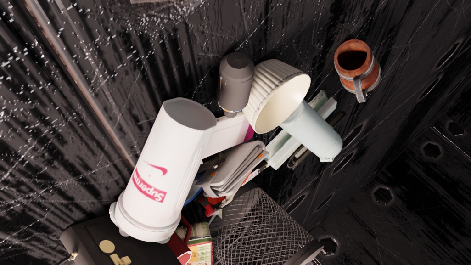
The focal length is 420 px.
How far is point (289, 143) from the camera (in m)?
0.897
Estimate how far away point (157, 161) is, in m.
0.532
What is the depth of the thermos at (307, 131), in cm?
83.7
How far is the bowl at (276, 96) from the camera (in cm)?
64.6
